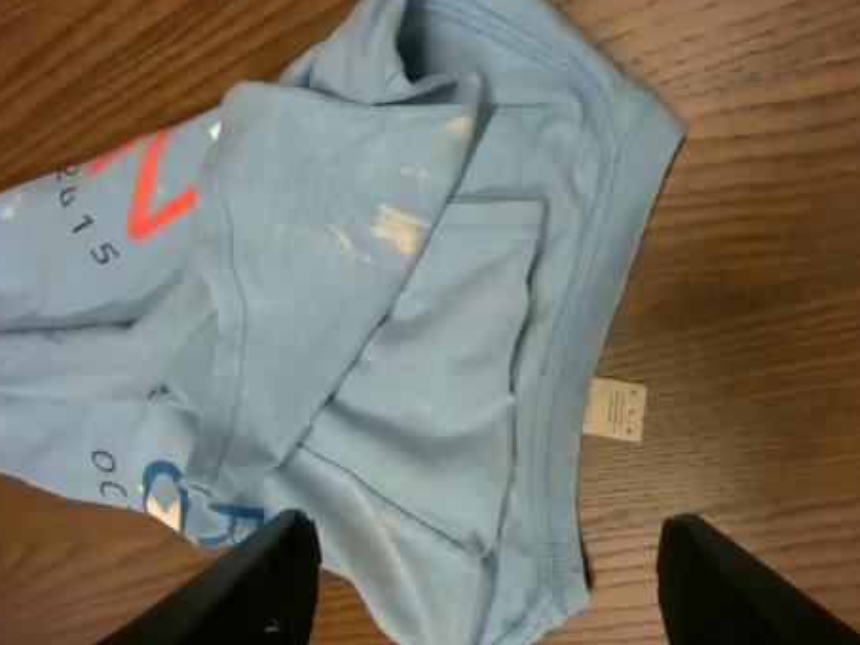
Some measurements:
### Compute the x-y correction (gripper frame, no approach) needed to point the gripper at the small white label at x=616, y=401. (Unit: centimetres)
right: 5 centimetres, down: 7 centimetres

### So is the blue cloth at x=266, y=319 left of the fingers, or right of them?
left

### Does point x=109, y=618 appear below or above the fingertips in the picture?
below

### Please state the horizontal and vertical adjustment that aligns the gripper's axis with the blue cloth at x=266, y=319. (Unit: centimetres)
left: 10 centimetres, down: 4 centimetres

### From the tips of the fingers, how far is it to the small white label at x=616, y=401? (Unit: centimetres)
17 centimetres

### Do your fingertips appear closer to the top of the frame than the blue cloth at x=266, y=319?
no

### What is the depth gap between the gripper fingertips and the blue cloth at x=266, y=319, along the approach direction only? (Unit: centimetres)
18 centimetres

